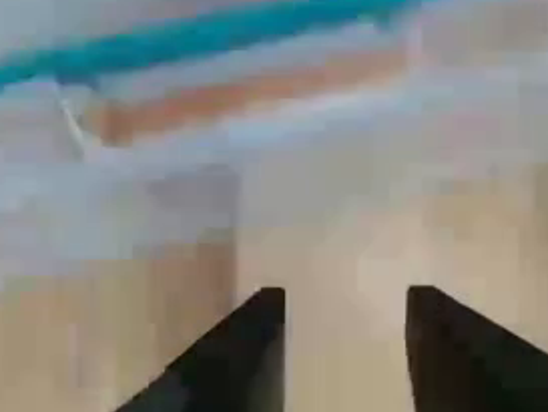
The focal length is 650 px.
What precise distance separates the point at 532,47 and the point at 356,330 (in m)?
0.085

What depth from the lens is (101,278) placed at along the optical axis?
158mm

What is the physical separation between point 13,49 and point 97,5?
0.080ft

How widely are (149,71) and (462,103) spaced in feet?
0.262

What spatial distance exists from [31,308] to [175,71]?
0.068 metres

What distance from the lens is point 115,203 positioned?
0.161m

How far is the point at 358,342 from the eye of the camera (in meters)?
0.153

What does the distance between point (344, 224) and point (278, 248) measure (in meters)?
0.017

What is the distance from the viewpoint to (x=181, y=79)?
0.546 feet

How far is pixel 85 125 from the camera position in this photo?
0.542 ft

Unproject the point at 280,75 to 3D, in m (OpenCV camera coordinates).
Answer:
(0.002, -0.033, 0.166)

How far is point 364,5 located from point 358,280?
7.1 centimetres

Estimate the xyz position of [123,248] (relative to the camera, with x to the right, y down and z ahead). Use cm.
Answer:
(-3.6, 1.0, 15.9)

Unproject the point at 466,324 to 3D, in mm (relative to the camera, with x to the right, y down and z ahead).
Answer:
(26, 16, 88)

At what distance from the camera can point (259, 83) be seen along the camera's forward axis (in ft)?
0.543

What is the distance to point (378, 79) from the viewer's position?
16.5cm

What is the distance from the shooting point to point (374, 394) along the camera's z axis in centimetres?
15.1

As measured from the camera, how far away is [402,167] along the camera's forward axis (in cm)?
16.0
